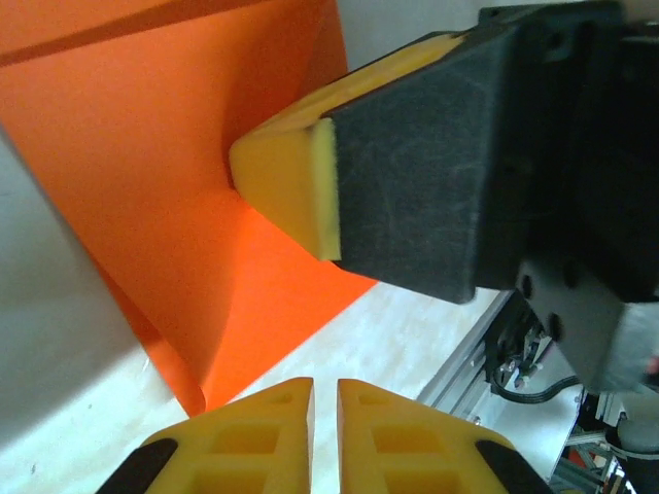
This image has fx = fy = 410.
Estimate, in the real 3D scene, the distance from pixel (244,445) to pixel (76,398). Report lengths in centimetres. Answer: 4.9
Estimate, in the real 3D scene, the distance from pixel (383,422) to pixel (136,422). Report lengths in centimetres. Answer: 7.3
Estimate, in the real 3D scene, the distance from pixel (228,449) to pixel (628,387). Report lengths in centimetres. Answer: 7.9
